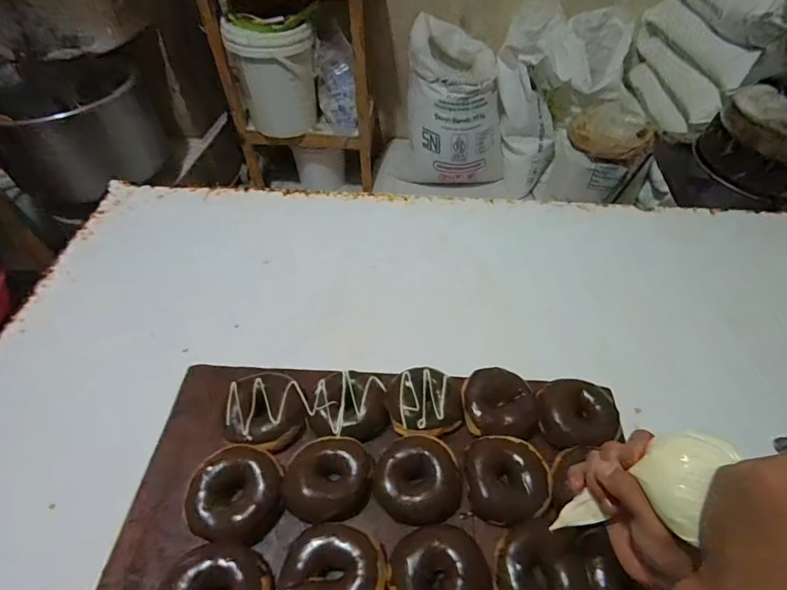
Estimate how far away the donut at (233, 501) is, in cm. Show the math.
Edges: (234, 444), (234, 543)
Physical size ≈ 10.7 cm
Apparent size = 543 − 444 = 99 px
Focal length ≈ 420 px
Distance from the camera = focal length × physical size / apparent size = 420 × 10.7 / 99 = 45.4 cm
